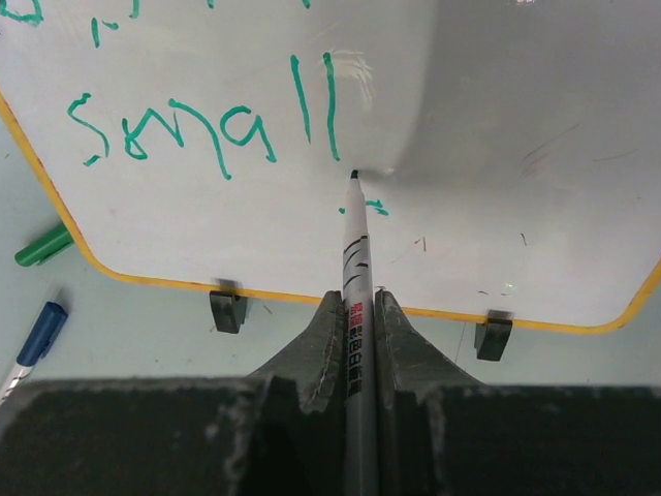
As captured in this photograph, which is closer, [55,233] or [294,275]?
[294,275]

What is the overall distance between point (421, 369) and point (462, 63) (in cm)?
11.3

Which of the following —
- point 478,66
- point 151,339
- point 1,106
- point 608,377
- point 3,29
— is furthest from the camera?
point 151,339

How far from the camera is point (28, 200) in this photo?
0.306m

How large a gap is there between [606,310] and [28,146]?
29.0 centimetres

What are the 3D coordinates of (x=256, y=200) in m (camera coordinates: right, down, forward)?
(-0.034, -0.022, 0.210)

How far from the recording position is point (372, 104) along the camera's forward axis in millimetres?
166

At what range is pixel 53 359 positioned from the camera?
298 mm

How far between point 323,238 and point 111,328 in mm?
166

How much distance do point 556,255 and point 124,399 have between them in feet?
0.666

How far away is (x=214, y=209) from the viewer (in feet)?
0.721

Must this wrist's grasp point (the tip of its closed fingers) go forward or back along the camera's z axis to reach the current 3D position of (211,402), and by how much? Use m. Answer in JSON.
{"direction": "back", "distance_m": 0.115}

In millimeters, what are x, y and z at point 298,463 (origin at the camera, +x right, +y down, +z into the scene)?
(-3, 19, 39)

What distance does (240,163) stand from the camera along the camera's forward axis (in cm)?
19.7

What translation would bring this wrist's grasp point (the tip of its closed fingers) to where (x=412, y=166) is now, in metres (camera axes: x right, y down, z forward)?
(0.023, -0.051, 0.032)

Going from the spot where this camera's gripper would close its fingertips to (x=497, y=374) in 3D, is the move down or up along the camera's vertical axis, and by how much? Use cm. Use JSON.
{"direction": "down", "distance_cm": 5.8}

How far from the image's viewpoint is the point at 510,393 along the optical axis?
3.3cm

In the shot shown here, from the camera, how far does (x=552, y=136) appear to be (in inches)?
6.31

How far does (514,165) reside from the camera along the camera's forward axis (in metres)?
0.171

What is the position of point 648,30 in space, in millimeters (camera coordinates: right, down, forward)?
(99, -68, 131)

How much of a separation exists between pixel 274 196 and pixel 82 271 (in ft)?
0.549

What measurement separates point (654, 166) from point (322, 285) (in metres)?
0.161

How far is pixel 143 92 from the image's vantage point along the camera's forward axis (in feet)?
0.596

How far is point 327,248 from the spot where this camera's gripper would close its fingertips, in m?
0.077

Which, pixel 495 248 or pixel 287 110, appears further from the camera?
pixel 495 248

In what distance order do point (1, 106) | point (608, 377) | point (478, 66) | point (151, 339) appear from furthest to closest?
point (151, 339) > point (608, 377) > point (1, 106) > point (478, 66)
